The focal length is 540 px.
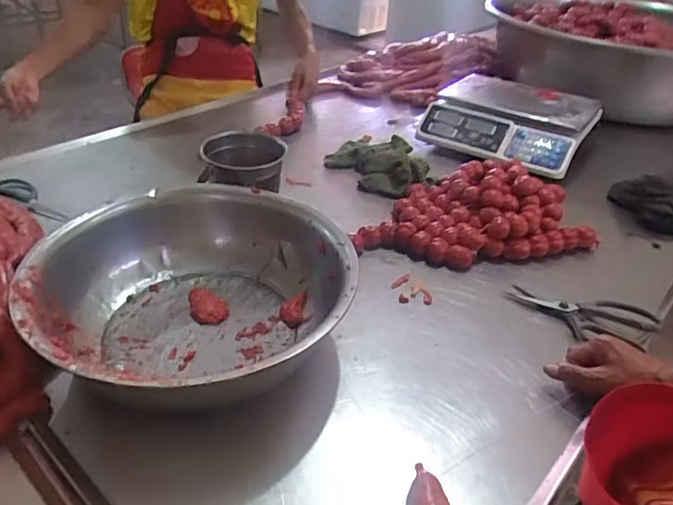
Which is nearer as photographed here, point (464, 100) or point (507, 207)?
point (507, 207)

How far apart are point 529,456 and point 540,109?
83.9 cm

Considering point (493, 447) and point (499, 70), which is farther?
point (499, 70)

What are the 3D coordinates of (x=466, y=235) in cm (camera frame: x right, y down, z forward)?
(20.9, -2.8, 87.1)

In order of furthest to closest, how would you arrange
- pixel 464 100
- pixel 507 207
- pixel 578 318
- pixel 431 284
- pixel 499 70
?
pixel 499 70 > pixel 464 100 > pixel 507 207 > pixel 431 284 > pixel 578 318

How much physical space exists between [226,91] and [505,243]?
0.865 m

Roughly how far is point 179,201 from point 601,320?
2.024 feet

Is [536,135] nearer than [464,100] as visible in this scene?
Yes

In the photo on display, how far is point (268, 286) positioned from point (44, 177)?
0.597 metres

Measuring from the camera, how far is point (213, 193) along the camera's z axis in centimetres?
78.4

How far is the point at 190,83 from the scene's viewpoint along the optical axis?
1.322 metres

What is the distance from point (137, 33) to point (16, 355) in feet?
3.527

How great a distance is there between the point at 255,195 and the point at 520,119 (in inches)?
25.53

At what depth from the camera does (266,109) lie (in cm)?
141.8

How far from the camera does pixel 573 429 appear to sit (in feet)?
1.979

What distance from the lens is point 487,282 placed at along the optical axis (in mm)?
828

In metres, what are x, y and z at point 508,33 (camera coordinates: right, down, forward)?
(0.531, -0.679, 1.682)

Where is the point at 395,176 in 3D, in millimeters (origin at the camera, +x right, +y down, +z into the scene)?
(111, -145, 1032)

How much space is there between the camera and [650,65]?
140.3 centimetres

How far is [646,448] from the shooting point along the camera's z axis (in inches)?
15.13

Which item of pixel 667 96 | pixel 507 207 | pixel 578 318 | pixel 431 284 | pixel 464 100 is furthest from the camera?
pixel 667 96

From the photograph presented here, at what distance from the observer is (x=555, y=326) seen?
0.761 meters

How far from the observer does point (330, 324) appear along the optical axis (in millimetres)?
570
